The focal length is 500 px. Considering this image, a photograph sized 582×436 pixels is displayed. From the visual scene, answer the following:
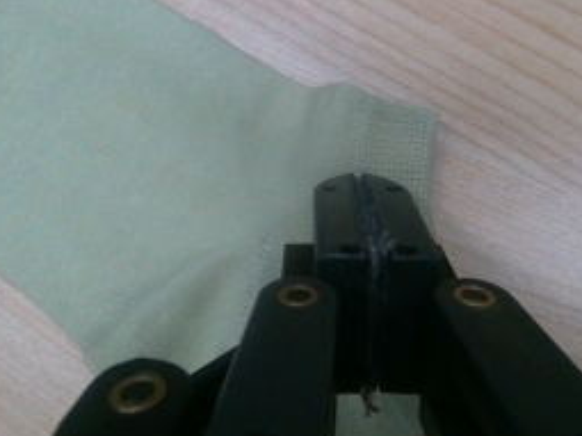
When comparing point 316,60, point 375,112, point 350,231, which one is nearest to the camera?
point 350,231

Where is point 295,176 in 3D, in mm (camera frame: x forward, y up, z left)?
(99, 8, -1)

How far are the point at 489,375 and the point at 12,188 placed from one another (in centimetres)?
11.4

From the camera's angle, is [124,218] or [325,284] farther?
[124,218]

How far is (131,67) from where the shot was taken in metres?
0.129

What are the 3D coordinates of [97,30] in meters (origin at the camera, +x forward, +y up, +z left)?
(0.132, 0.050, 0.052)

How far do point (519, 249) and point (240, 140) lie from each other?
0.070 meters

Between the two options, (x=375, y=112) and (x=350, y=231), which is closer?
(x=350, y=231)

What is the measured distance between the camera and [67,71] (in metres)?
0.129

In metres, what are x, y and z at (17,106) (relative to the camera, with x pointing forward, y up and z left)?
(0.127, 0.029, 0.070)

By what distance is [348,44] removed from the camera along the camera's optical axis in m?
0.127

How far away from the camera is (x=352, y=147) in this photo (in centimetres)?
9.9

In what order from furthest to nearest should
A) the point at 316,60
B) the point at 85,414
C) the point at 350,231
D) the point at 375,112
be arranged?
the point at 316,60
the point at 375,112
the point at 350,231
the point at 85,414

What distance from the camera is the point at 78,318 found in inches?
4.39

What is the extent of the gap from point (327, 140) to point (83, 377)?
72 mm

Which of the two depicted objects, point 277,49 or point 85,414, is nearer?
point 85,414

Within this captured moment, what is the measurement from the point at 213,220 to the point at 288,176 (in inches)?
0.72

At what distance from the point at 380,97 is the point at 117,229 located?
2.81 inches

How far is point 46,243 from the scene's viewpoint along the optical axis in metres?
0.118

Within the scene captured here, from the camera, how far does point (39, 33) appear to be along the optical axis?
0.434 ft

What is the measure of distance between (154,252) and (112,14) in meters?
0.075

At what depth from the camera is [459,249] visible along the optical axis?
11.3cm

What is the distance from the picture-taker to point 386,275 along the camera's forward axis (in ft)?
0.248
